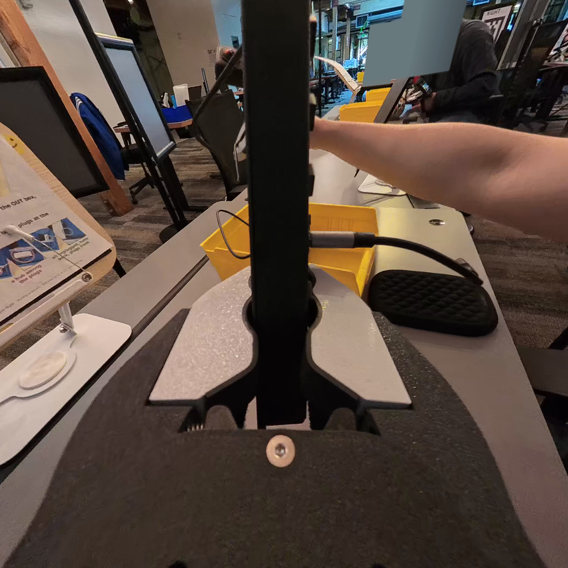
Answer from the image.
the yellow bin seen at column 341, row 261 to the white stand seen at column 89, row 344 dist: 19.8 inches
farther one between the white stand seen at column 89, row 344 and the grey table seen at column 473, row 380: the white stand
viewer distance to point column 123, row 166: 105.5 inches
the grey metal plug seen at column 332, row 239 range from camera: 4.3 inches
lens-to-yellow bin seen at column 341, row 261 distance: 20.5 inches
